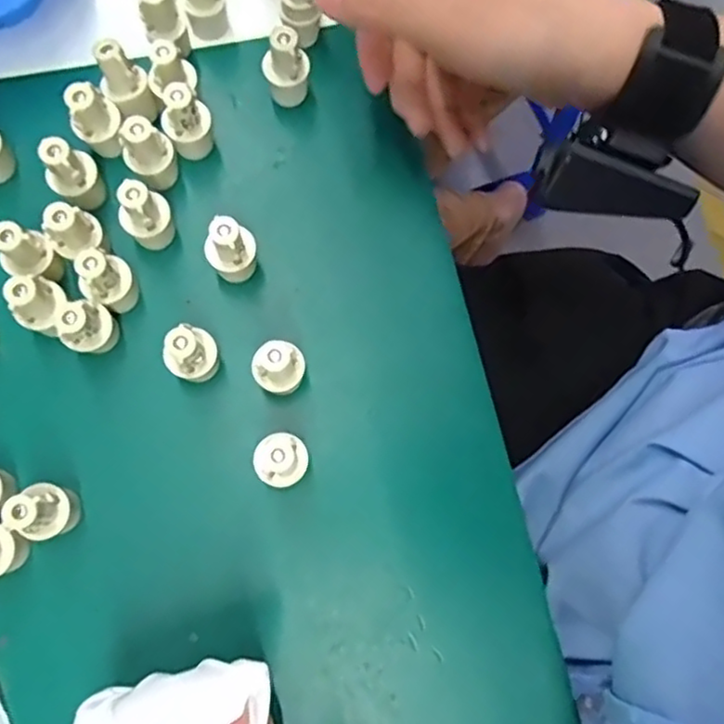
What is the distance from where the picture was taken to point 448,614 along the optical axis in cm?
30.7

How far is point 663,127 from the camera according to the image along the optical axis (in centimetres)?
28.0

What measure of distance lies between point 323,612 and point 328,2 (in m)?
0.267

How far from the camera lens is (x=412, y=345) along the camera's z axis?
330 millimetres

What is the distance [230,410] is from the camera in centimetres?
32.1

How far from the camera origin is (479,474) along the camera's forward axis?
31.9 cm

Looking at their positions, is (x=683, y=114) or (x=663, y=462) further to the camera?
(x=663, y=462)

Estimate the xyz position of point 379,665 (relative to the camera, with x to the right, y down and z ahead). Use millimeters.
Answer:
(8, 139, 300)

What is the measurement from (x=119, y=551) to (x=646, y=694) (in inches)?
9.01

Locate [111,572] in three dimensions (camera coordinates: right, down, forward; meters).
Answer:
(-0.115, 0.097, 0.303)

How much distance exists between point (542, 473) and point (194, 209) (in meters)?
0.259

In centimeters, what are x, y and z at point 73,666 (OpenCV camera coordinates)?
(-12.9, 13.6, 29.4)

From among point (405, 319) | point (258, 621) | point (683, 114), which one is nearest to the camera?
point (683, 114)

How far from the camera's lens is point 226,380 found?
0.324m

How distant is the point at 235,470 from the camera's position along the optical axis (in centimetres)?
31.3

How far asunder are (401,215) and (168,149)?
4.79 inches

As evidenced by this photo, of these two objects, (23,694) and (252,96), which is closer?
(23,694)

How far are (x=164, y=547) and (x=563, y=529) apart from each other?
0.209 metres

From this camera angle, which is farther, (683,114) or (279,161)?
(279,161)

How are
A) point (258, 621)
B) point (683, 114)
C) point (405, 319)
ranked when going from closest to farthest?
point (683, 114)
point (258, 621)
point (405, 319)

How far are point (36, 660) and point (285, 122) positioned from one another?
0.289 metres

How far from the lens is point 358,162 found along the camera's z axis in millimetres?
349

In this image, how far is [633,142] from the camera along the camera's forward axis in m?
0.289
